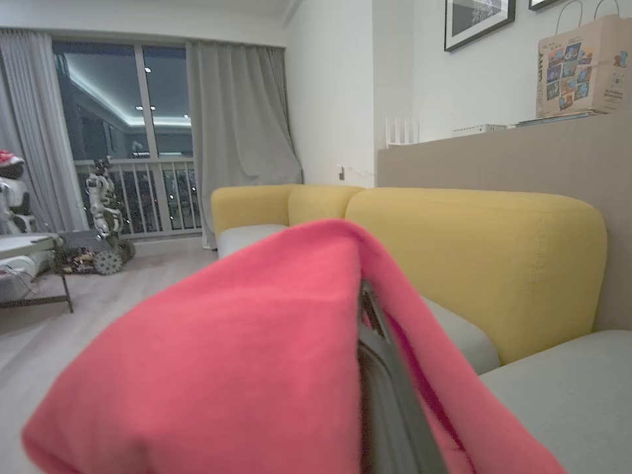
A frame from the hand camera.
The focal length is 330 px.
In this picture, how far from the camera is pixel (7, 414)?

1163 millimeters

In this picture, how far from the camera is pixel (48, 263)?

2859 millimeters

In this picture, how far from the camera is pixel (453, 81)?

1655 millimeters

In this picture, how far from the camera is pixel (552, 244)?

707 millimeters

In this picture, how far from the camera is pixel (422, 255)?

1092 millimeters

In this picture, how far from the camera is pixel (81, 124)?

3247 millimeters

